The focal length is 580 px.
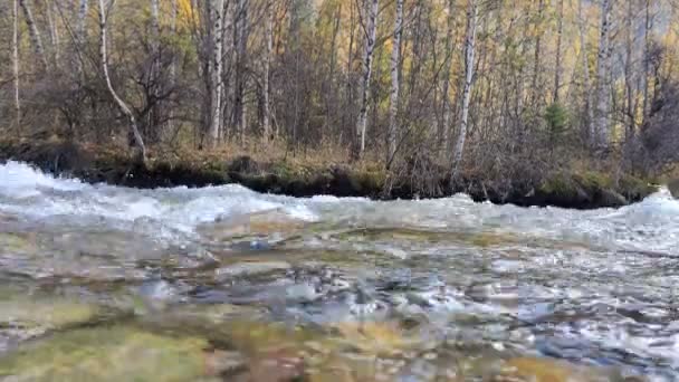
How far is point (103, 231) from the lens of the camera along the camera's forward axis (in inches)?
252

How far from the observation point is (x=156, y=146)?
12.0 m

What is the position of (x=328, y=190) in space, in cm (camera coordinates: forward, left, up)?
(1105, 20, 1)

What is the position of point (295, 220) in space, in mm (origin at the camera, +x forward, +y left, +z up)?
(8016, 606, -407)

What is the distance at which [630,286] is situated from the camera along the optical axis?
190 inches

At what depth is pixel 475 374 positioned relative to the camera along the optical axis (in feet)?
10.1

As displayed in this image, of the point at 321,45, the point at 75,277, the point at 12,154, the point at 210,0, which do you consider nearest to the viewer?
the point at 75,277

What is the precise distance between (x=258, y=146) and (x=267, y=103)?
2.55 metres

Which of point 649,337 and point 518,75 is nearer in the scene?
point 649,337

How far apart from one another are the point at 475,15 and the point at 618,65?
16.4 meters

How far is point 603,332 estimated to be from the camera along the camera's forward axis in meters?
3.72

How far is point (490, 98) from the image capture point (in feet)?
57.8

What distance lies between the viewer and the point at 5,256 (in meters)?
5.06

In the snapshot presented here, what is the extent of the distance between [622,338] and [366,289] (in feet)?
5.88

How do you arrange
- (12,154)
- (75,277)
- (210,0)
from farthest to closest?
1. (210,0)
2. (12,154)
3. (75,277)

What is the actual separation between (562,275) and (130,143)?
953cm

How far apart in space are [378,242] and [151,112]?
26.4 feet

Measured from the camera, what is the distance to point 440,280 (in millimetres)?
4852

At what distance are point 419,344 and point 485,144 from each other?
931 cm

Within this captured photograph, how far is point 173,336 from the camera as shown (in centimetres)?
343

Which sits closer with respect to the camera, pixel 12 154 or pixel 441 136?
pixel 12 154

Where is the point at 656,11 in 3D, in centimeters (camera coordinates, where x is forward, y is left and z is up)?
(2172, -1179, 668)
